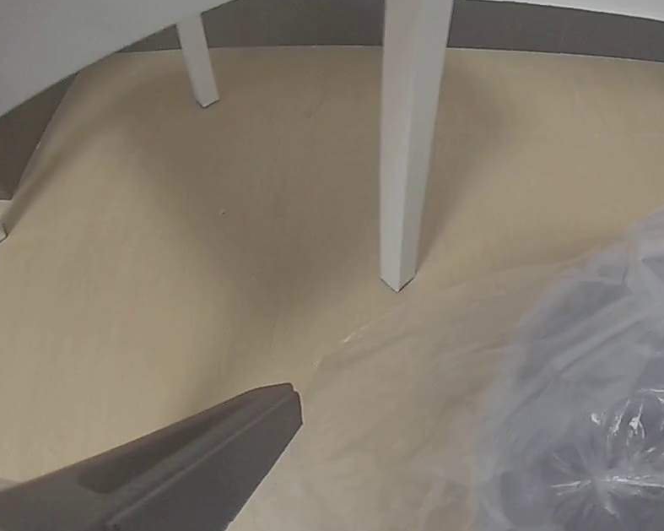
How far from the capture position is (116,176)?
0.550 meters

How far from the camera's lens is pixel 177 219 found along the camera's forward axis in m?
0.513

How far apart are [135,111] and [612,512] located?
27.53 inches

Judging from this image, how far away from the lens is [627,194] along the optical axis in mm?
473

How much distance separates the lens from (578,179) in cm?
49.2

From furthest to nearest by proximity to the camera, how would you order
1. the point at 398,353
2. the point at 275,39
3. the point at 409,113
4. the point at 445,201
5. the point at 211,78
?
the point at 275,39 → the point at 211,78 → the point at 445,201 → the point at 398,353 → the point at 409,113

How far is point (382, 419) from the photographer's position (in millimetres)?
394

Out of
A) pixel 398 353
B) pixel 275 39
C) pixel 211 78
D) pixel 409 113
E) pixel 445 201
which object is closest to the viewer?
pixel 409 113

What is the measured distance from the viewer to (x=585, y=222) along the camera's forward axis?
462 mm

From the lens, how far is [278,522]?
0.367 m

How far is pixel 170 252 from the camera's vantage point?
494mm

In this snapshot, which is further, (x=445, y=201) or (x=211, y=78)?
(x=211, y=78)

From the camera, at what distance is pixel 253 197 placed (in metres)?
0.519

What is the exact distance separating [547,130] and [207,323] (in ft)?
1.602

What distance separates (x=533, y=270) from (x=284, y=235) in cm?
27.4

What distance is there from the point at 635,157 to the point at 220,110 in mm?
592

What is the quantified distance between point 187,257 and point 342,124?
0.252 m

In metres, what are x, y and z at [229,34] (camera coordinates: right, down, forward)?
(-0.176, -0.342, 0.635)

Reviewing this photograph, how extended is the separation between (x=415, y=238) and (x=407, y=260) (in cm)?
2.9

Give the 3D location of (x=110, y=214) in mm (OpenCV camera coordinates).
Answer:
(-265, -51, 524)

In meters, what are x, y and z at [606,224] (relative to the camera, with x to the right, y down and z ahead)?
(0.327, -0.041, 0.458)

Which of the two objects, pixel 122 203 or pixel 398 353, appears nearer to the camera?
pixel 398 353
